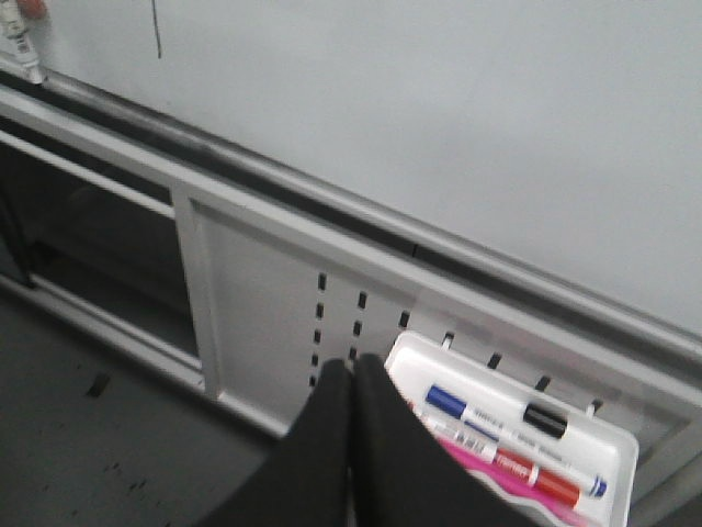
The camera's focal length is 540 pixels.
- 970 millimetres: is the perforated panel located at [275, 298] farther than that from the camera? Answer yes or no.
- No
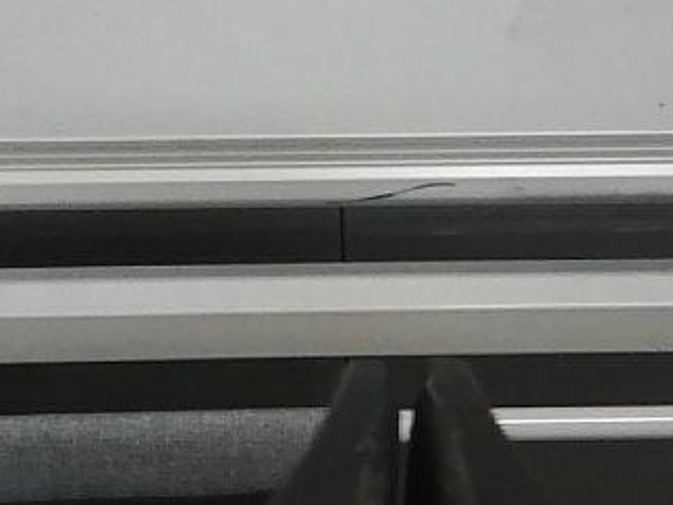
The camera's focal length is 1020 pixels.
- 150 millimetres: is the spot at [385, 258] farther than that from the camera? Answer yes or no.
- Yes
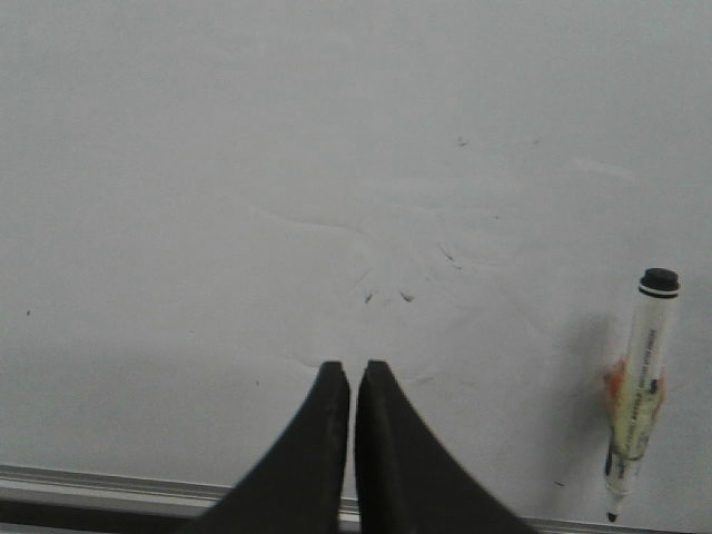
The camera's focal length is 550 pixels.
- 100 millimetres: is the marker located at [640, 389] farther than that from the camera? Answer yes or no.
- Yes
